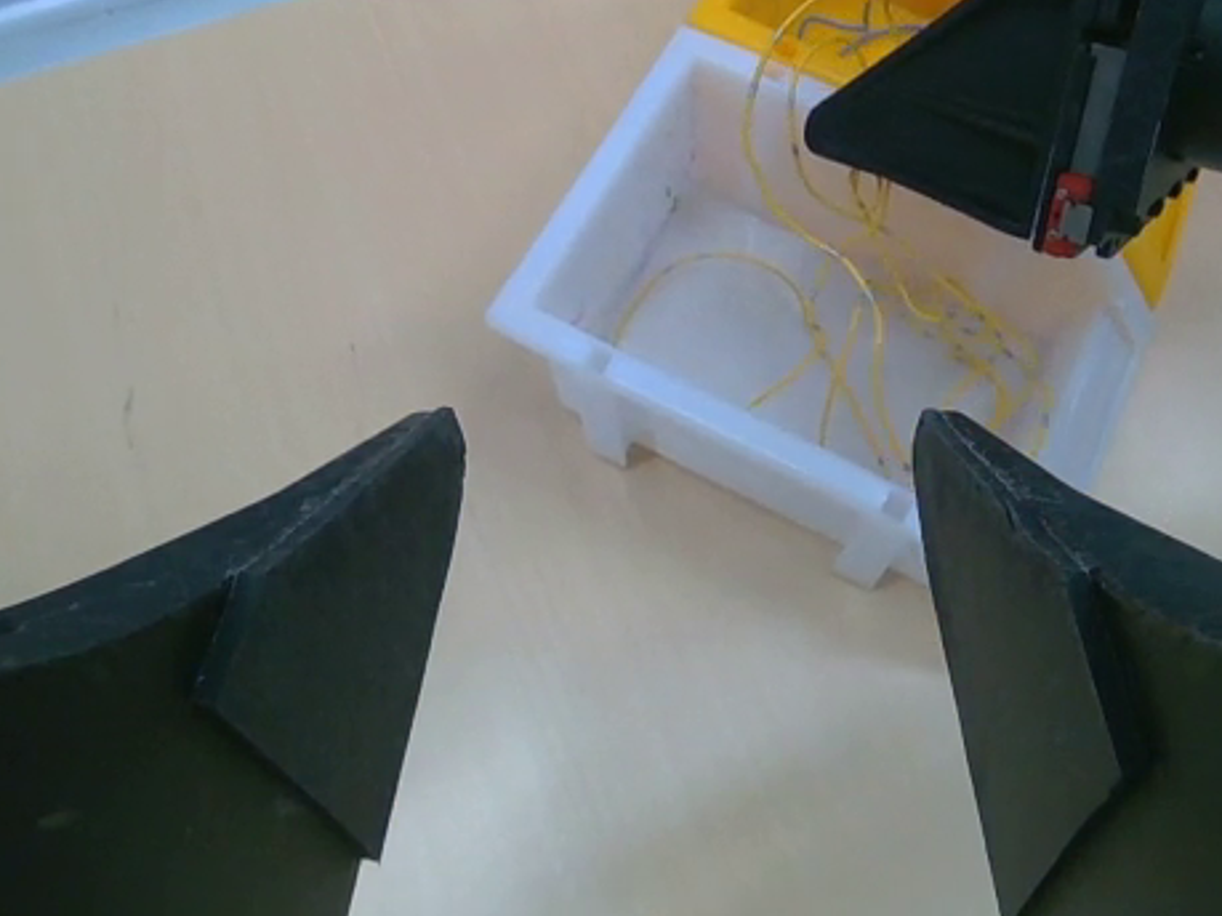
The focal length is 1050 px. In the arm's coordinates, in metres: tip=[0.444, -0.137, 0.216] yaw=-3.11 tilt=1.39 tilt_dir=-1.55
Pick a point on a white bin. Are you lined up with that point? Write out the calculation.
White bin: pixel (669, 193)
Where the gripper would land, going straight down: (687, 672)
Offset right in the picture ≈ -0.008 m
Offset up in the picture ≈ 0.150 m
Picture right, in the arm's axes = (cos(yaw), sin(yaw)) = (cos(-3.11), sin(-3.11)) = (-1.000, -0.032)
Picture up, in the arm's axes = (-sin(yaw), cos(yaw)) = (0.032, -1.000)
Move = offset right × picture right + offset up × picture up = -0.008 × (-1.000, -0.032) + 0.150 × (0.032, -1.000) = (0.013, -0.150) m
Goal = tip + move = (0.444, -0.137) + (0.013, -0.150) = (0.457, -0.287) m
Length of the move = √(0.013² + (-0.150)²) = 0.151 m
Lined up (within 0.02 m)? 0.151 ≥ 0.02, so no
